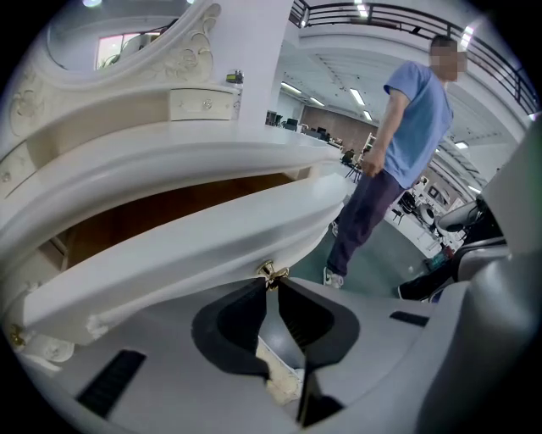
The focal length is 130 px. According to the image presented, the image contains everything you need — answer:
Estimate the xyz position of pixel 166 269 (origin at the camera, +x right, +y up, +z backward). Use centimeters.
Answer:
(-7.0, -3.5, -6.8)

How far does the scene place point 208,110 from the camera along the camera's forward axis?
9.69 inches

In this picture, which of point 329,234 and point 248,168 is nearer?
point 248,168

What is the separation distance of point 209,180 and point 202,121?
0.301 meters

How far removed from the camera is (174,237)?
7.4 centimetres

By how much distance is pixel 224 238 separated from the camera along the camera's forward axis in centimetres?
8.3

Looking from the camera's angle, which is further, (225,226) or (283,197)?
(283,197)

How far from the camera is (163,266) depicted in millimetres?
66

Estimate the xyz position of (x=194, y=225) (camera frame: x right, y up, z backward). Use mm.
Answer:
(-54, -5, -82)

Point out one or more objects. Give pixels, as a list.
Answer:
- small brass knob (272,273)

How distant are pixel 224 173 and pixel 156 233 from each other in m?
0.068

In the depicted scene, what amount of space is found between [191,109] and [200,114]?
0.081 ft

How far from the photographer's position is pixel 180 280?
0.076 metres

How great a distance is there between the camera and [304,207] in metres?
0.112

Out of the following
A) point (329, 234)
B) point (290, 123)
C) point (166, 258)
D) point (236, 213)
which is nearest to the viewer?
point (166, 258)

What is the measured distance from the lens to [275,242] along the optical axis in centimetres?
10.6

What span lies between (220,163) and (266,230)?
0.203 ft

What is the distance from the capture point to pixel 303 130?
4.917 meters
